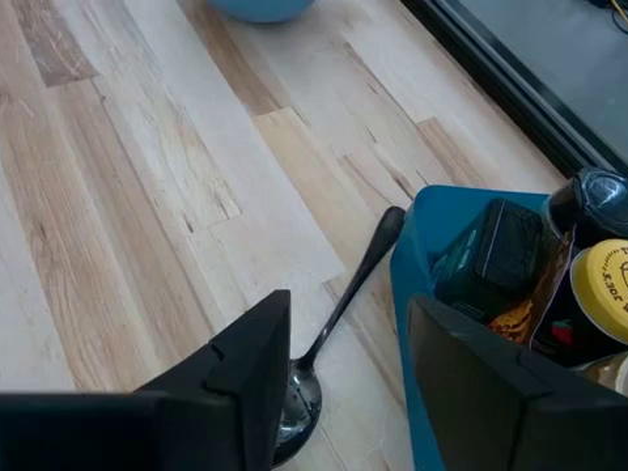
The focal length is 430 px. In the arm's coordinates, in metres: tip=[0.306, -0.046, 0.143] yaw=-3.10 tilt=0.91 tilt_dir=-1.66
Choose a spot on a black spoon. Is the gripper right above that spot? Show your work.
Black spoon: at (304, 394)
Going straight down, the gripper lands at: (285, 410)
Offset right in the picture ~ 0.008 m
Offset up in the picture ~ 0.006 m
Picture right, in the arm's axes = (cos(yaw), sin(yaw)) = (cos(-3.10), sin(-3.10)) = (-0.999, -0.042)
Picture up, in the arm's axes = (-sin(yaw), cos(yaw)) = (0.042, -0.999)
Move = offset right * picture right + offset up * picture up = 0.008 * (-0.999, -0.042) + 0.006 * (0.042, -0.999) = (-0.008, -0.006) m
New position = tip + move = (0.306, -0.046) + (-0.008, -0.006) = (0.298, -0.052) m
Distance to move = sqrt((-0.008)**2 + (-0.006)**2) = 0.010 m
Lined up (within 0.02 m)? 0.010 < 0.02, so yes
